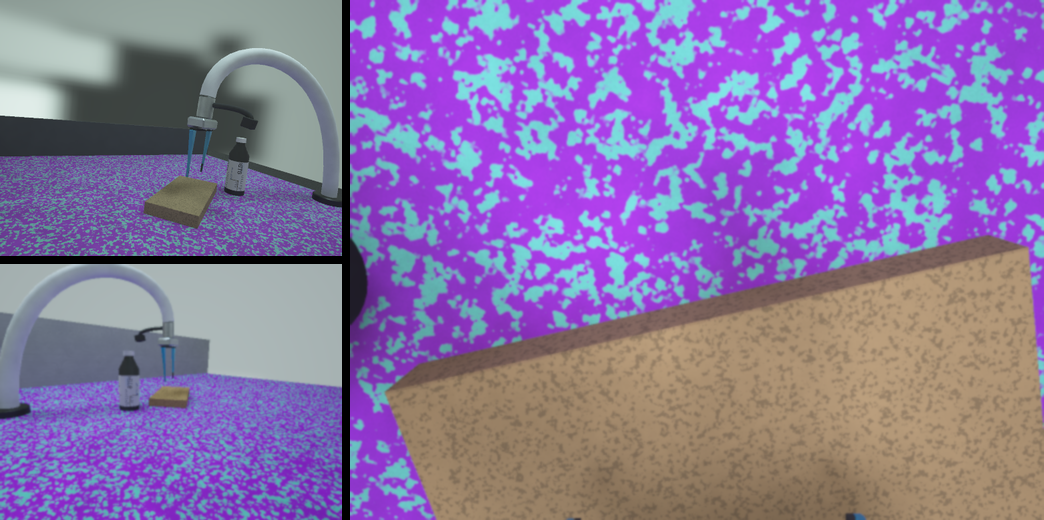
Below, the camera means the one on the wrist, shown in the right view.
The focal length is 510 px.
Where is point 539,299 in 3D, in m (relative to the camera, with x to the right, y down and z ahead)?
(-0.068, 0.017, 0.218)

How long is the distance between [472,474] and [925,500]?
0.611 ft

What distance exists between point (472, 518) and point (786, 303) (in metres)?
0.156

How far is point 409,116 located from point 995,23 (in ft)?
0.757

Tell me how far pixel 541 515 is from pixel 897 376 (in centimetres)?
15.5

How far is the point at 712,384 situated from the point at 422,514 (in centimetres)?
16.0

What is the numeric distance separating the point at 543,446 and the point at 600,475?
0.084 ft

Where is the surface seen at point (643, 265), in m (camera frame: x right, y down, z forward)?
(-0.023, 0.002, 0.215)

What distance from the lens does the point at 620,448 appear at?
20.4 cm

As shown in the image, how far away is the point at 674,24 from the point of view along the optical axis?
0.194 m

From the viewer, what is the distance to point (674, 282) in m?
0.217

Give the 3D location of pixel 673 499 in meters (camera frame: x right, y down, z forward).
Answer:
(-0.010, 0.099, 0.209)

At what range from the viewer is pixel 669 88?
199mm

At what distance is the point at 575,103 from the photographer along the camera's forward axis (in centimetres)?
20.0

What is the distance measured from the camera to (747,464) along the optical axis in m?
0.206

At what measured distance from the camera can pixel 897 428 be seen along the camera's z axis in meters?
0.204

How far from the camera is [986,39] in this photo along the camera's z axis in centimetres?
19.7

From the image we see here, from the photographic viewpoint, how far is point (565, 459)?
20.4cm
